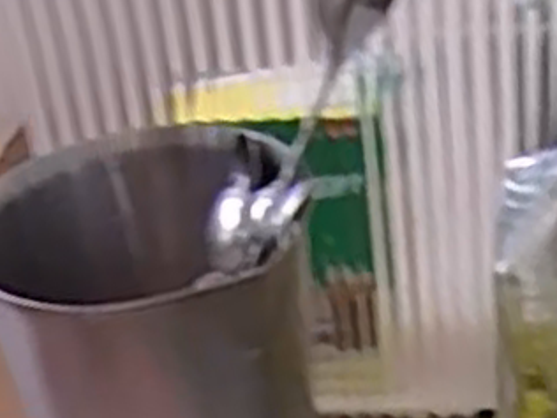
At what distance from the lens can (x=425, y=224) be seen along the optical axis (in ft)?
2.078

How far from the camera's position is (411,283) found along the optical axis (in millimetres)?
647

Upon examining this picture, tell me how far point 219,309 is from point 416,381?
22.7 cm

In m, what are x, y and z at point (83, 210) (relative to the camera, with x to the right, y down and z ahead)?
(-0.089, 0.001, 0.590)

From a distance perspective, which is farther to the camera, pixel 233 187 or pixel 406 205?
pixel 406 205

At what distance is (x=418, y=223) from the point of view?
63.2 cm

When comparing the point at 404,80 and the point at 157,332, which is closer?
the point at 157,332

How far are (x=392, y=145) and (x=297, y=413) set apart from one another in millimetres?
145

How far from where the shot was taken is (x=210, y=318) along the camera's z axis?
47.7 centimetres

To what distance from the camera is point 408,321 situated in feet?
2.157

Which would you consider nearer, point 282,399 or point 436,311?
point 282,399

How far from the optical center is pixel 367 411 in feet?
2.198

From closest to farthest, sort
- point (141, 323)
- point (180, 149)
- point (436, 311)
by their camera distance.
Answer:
point (141, 323), point (180, 149), point (436, 311)

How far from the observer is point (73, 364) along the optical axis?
50.3 cm

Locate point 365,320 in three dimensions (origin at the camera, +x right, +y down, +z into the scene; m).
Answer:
(0.045, 0.058, 0.651)

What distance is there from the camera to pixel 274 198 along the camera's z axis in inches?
21.54

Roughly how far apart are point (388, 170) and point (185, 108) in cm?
10.5

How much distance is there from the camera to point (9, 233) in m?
0.567

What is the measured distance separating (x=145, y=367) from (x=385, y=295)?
187 millimetres

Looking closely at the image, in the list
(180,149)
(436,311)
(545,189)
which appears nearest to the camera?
(545,189)

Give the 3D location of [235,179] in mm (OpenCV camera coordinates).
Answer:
(-19, -13, 559)

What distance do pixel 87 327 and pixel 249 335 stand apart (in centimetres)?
6.1
